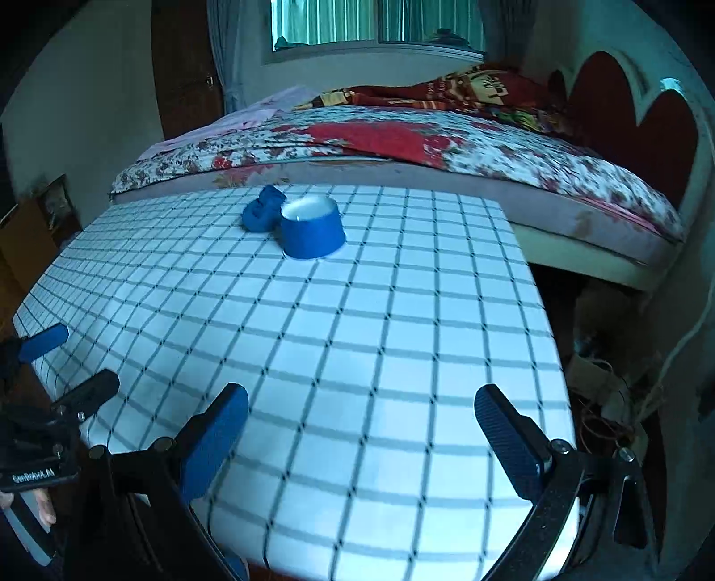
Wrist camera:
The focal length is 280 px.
Along the viewing direction, how far away is the spot at pixel (292, 333)? Reply in plain English. 241 mm, roughly.
What's the z-distance of the spot at pixel (185, 360) from the camera? Reply in plain English. 221 mm.
Find the distance between the spot at pixel (199, 110) and the camera. Reply in plain English. About 1544 mm from the camera.
